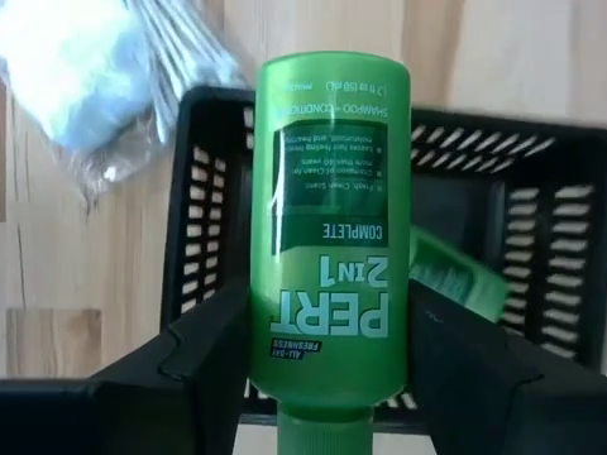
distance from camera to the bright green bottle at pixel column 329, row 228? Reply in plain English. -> The range from the camera to the bright green bottle at pixel column 329, row 228 is 8.7 centimetres.
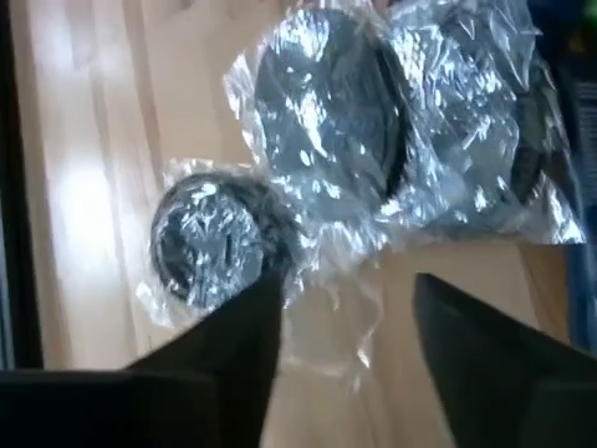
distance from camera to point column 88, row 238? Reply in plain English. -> The range from the camera to point column 88, row 238 is 28.2 centimetres.
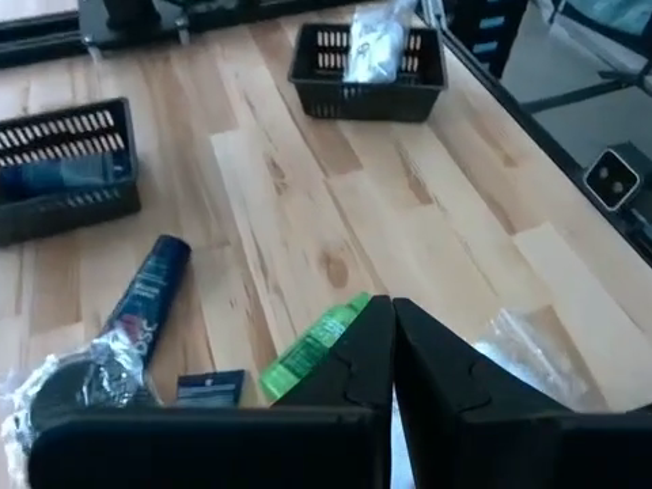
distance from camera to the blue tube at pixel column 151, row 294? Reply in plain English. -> The range from the camera to the blue tube at pixel column 151, row 294 is 33.4 centimetres.
